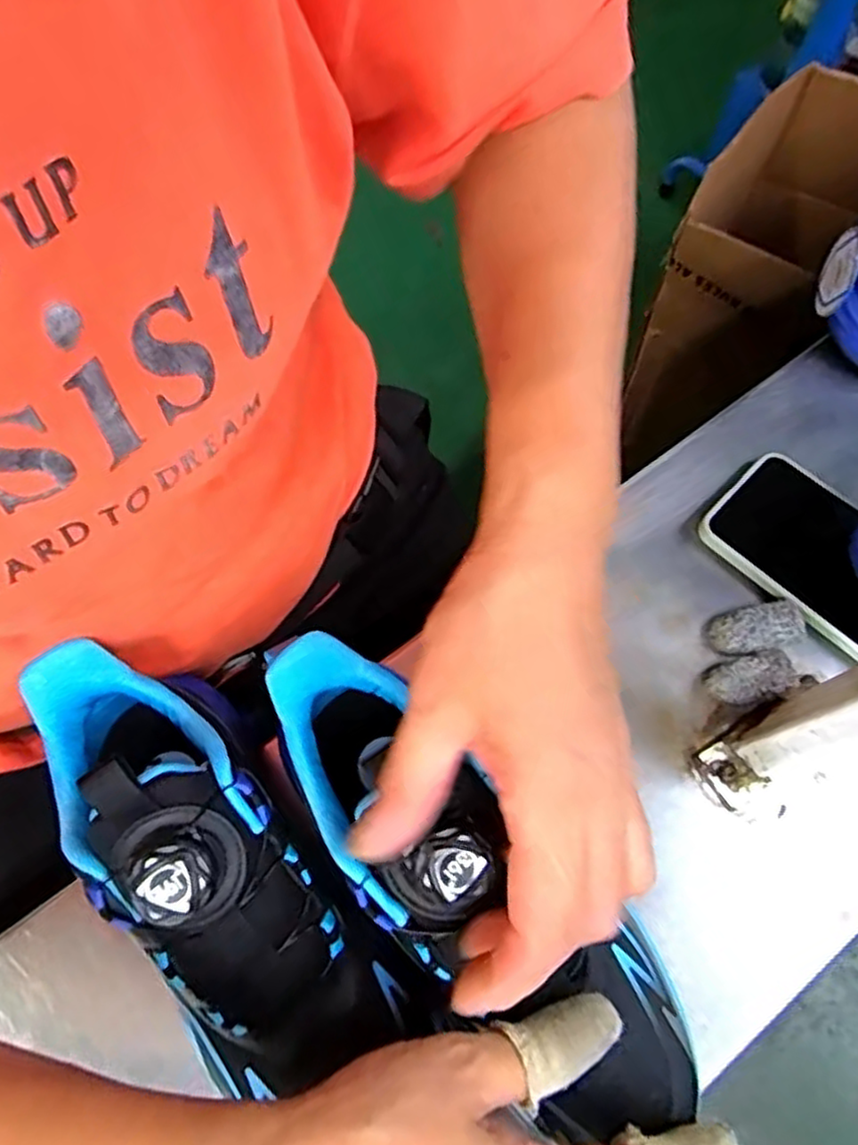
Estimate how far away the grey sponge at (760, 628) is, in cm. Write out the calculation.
Endpoints: (702, 638), (804, 620)
Physical size ≈ 5.5 cm
Apparent size = √((804 − 702)² + (638 − 620)²) = 104 px
Focal length ≈ 710 px
Distance = focal length × physical size ÷ apparent size = 710 × 5.5 ÷ 104 = 37.5 cm
